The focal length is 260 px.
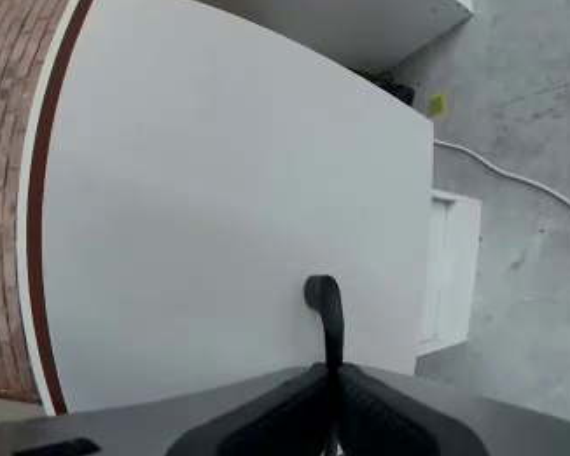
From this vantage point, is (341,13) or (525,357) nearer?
(525,357)

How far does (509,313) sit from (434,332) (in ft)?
0.539

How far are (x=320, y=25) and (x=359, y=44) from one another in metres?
0.149

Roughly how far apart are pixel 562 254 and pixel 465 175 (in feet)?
0.953

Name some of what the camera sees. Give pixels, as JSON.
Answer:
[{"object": "thin handle", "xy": [322, 308]}]

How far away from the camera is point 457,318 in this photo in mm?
488

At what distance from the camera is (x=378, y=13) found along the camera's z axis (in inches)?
23.14

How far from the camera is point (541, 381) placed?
0.303m

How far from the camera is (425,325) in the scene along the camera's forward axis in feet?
1.569

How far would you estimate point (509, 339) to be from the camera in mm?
387

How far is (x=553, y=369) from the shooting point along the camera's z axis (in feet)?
0.939

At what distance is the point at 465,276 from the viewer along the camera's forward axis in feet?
1.602

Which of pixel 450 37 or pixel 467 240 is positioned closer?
pixel 467 240

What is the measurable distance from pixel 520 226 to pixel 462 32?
21.76 inches

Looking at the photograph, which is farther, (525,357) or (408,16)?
(408,16)

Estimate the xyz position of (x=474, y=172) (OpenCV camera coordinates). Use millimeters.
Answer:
(434, -135, 510)

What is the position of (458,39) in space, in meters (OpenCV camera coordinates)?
(0.453, -0.530, 0.539)

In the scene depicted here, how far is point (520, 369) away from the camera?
352mm
